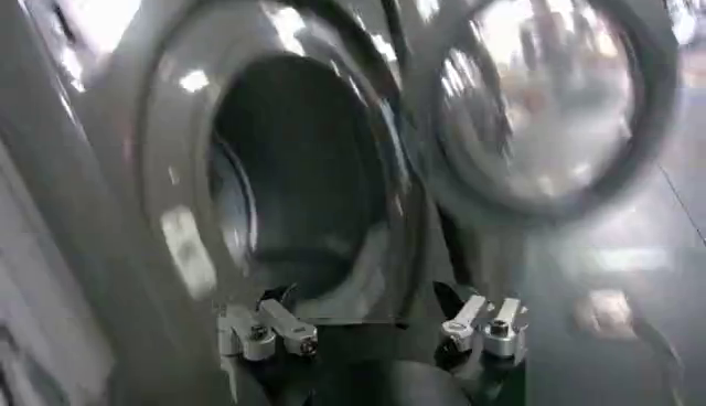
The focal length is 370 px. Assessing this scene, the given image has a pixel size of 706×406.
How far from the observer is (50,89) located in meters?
0.288

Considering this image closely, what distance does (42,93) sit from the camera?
286 millimetres
